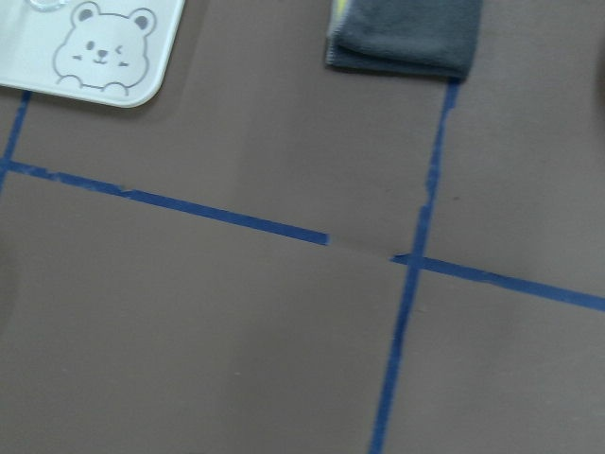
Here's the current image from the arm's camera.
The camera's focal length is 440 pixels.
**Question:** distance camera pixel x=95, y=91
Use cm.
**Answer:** Around 42.0 cm.

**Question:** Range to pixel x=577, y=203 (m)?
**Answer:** Around 0.340 m.

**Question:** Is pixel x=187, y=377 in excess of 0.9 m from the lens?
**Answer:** No.

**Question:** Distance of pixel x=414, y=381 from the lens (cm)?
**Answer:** Around 33.9 cm.

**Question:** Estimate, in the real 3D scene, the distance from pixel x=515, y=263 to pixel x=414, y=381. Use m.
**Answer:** Around 0.121 m.

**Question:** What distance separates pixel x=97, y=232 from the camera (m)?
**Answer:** Around 0.400 m.

